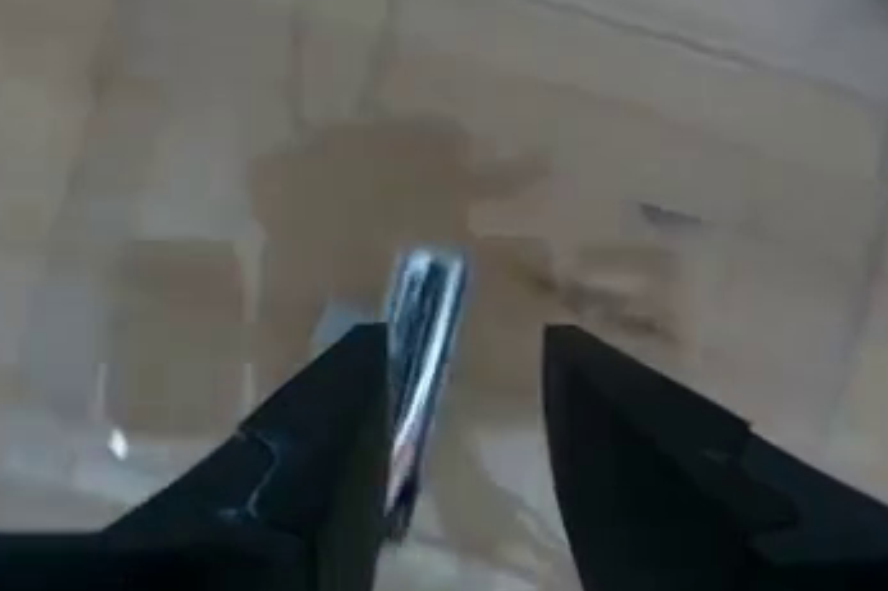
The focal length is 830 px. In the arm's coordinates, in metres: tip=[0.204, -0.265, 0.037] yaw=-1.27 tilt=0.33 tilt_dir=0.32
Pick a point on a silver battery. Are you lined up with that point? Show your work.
Silver battery: pixel (420, 364)
Spot straight below the gripper: (441, 312)
Error right in the picture ≈ -0.004 m
Error up in the picture ≈ -0.008 m
Picture right, in the arm's axes = (cos(yaw), sin(yaw)) = (cos(-1.27), sin(-1.27)) = (0.296, -0.955)
Picture up, in the arm's axes = (-sin(yaw), cos(yaw)) = (0.955, 0.296)
Move = error right · picture right + error up · picture up = -0.004 · (0.296, -0.955) + (-0.008) · (0.955, 0.296) = (-0.009, 0.001) m
Target = tip + move = (0.204, -0.265) + (-0.009, 0.001) = (0.195, -0.264) m
Distance to move = √((-0.009)² + 0.001²) = 0.009 m
Lined up (within 0.02 m)? 0.009 < 0.02, so yes
